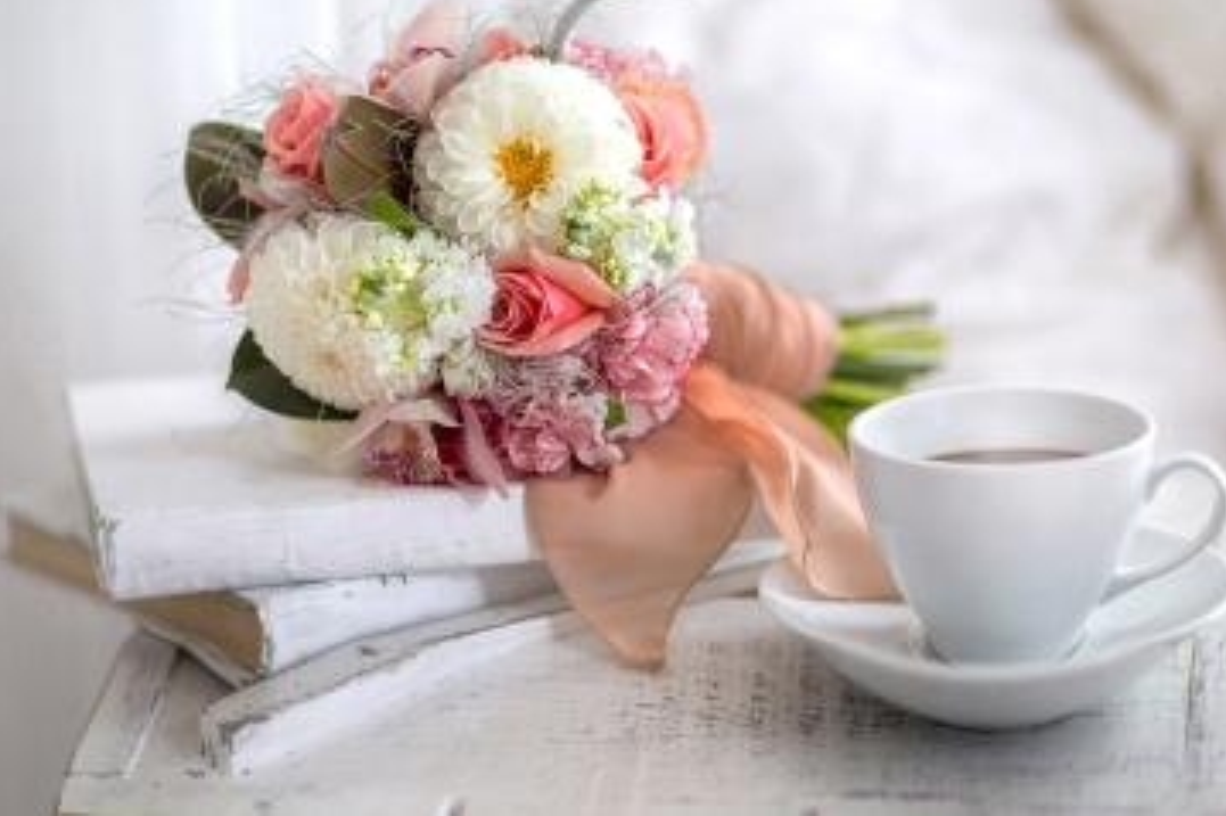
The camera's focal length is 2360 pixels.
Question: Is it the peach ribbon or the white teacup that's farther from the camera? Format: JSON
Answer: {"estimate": "peach ribbon"}

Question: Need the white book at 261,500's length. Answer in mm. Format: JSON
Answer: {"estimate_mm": 240}

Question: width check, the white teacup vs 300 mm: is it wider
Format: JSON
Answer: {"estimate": false}

